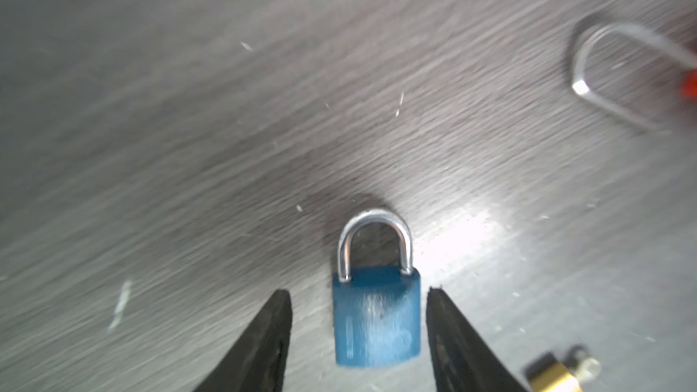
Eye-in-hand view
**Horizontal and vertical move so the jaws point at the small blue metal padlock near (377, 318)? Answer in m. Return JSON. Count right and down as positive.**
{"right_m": 0.009, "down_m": 0.015}

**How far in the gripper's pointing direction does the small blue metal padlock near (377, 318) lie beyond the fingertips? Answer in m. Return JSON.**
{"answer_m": 0.006}

